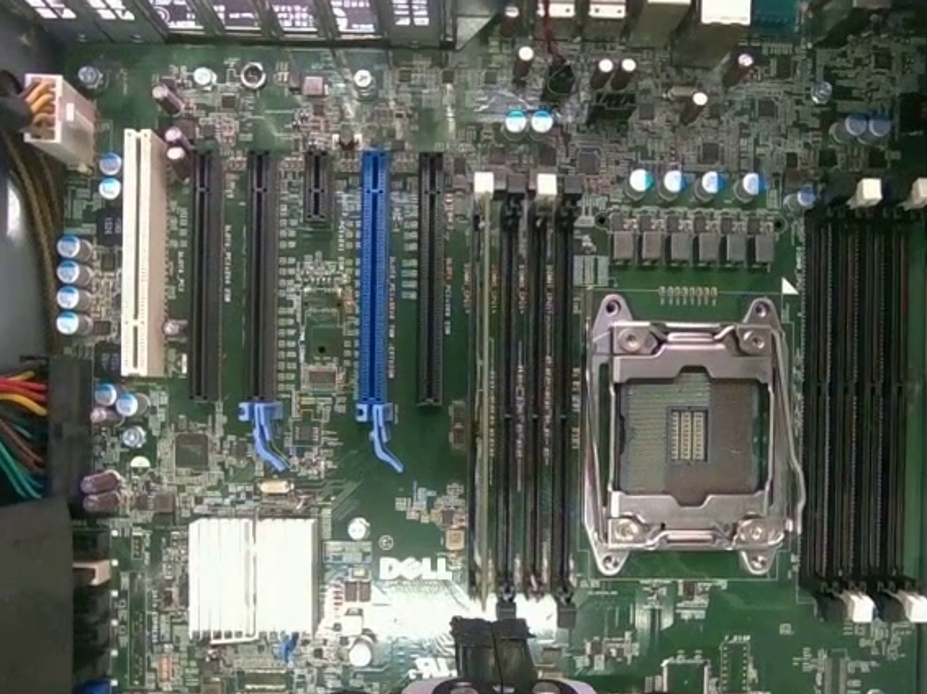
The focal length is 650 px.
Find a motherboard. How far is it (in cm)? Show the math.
Pixel: (529, 323)
Edges: (95, 396), (920, 385)
Span in pixels = √((920 − 95)² + (396 − 385)²) = 825 px
Actual span ≈ 30.6 cm
Distance = focal length × actual span ÷ span in pixels = 650 × 30.6 ÷ 825 = 24.1 cm
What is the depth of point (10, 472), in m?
0.205
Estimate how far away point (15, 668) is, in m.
0.186
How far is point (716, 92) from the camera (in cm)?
24.1
